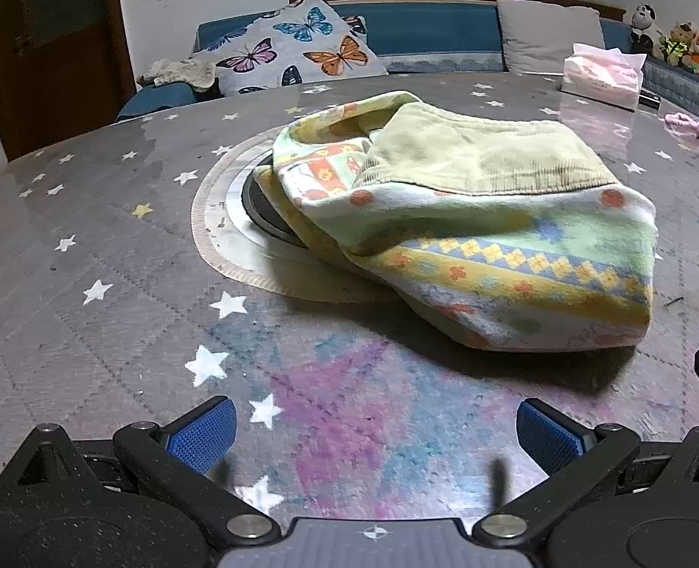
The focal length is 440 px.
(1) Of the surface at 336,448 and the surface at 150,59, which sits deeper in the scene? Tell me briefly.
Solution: Looks like the surface at 150,59.
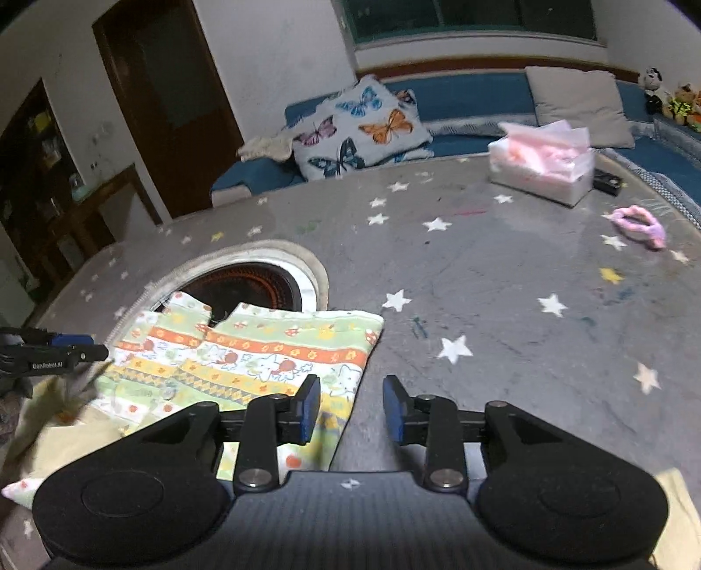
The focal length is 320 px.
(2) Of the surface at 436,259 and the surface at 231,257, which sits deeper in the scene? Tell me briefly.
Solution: Looks like the surface at 231,257.
